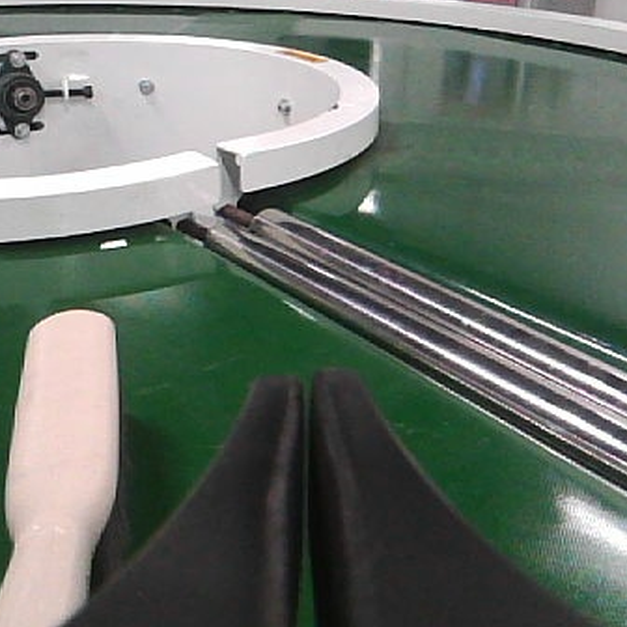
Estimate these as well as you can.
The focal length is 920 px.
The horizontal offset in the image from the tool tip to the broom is 8.4 cm left.
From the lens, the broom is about 32.6 cm away.
